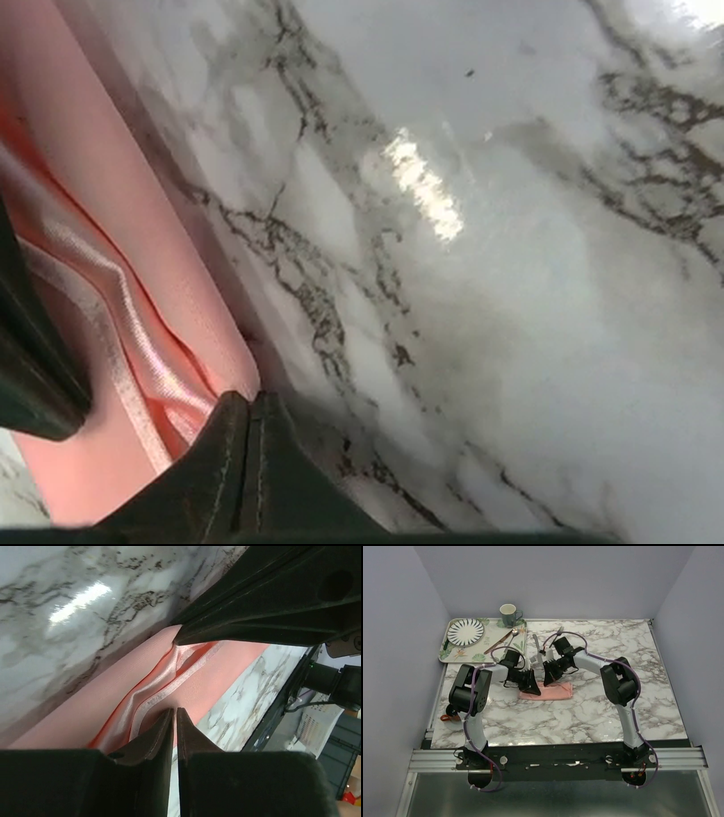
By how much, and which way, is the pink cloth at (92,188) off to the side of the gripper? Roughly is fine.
left 3 cm
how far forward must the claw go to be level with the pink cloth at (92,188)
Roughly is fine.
4 cm
